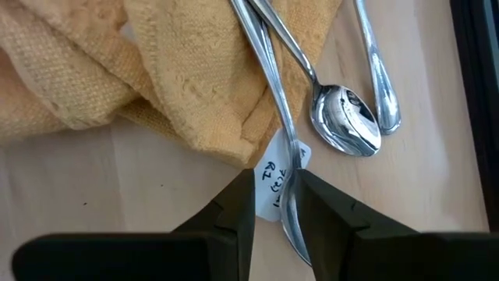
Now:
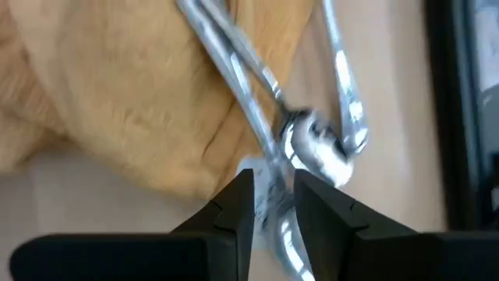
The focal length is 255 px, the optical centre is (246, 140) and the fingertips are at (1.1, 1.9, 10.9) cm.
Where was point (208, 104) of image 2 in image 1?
[246, 84]
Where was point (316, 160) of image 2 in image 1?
[346, 124]
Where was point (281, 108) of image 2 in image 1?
[314, 82]
